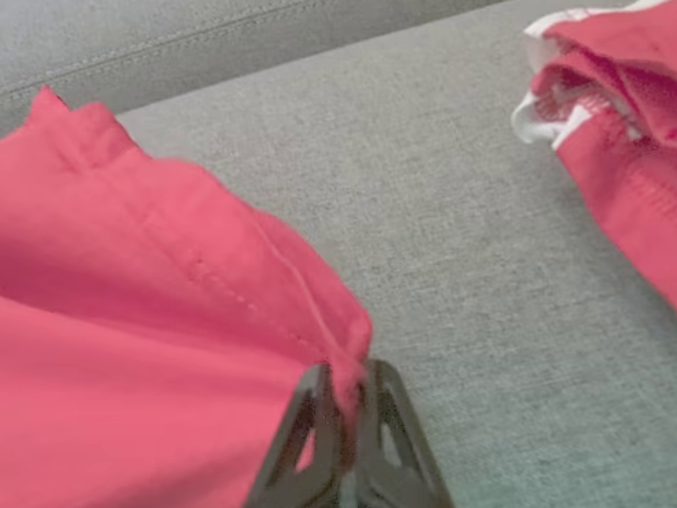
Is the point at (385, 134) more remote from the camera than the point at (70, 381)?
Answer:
Yes.
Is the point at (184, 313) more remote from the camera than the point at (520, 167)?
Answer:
No.
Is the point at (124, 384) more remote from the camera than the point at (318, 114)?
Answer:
No.
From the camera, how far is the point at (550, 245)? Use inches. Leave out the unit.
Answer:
6.9
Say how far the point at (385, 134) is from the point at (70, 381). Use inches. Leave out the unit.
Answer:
5.2
